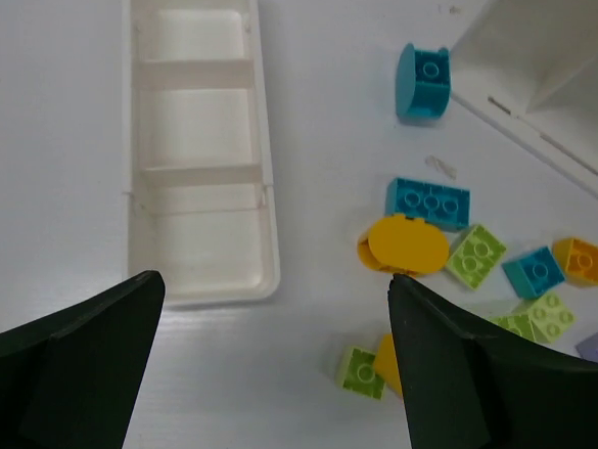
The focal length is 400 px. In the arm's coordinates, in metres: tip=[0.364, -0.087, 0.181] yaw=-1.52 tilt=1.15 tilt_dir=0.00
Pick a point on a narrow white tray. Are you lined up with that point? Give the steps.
Narrow white tray: pixel (201, 221)
Spot straight below the gripper: (251, 315)
Error right in the image ≈ -0.041 m
Error up in the image ≈ 0.072 m
Image right, in the arm's axes = (cos(yaw), sin(yaw)) = (cos(-1.52), sin(-1.52)) = (0.051, -0.999)
Image up, in the arm's axes = (-sin(yaw), cos(yaw)) = (0.999, 0.051)
Move = error right · image right + error up · image up = -0.041 · (0.051, -0.999) + 0.072 · (0.999, 0.051) = (0.070, 0.045) m
Goal = tip + move = (0.364, -0.087) + (0.070, 0.045) = (0.434, -0.042) m
Length of the move = √(0.070² + 0.045²) = 0.083 m
Lined up (within 0.02 m)? 0.083 ≥ 0.02, so no
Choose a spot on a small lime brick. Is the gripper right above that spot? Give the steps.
Small lime brick: pixel (359, 377)
Spot straight below the gripper: (251, 315)
Error right in the image ≈ 0.078 m
Error up in the image ≈ -0.044 m
Image right, in the arm's axes = (cos(yaw), sin(yaw)) = (cos(-1.52), sin(-1.52)) = (0.051, -0.999)
Image up, in the arm's axes = (-sin(yaw), cos(yaw)) = (0.999, 0.051)
Move = error right · image right + error up · image up = 0.078 · (0.051, -0.999) + (-0.044) · (0.999, 0.051) = (-0.040, -0.080) m
Goal = tip + move = (0.364, -0.087) + (-0.040, -0.080) = (0.324, -0.167) m
Length of the move = √((-0.040)² + (-0.080)²) = 0.089 m
Lined up (within 0.02 m)? 0.089 ≥ 0.02, so no
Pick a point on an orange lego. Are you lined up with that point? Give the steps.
Orange lego: pixel (582, 259)
Spot straight below the gripper: (251, 315)
Error right in the image ≈ 0.271 m
Error up in the image ≈ 0.049 m
Image right, in the arm's axes = (cos(yaw), sin(yaw)) = (cos(-1.52), sin(-1.52)) = (0.051, -0.999)
Image up, in the arm's axes = (-sin(yaw), cos(yaw)) = (0.999, 0.051)
Move = error right · image right + error up · image up = 0.271 · (0.051, -0.999) + 0.049 · (0.999, 0.051) = (0.063, -0.268) m
Goal = tip + move = (0.364, -0.087) + (0.063, -0.268) = (0.427, -0.355) m
Length of the move = √(0.063² + (-0.268)²) = 0.275 m
Lined up (within 0.02 m)? 0.275 ≥ 0.02, so no
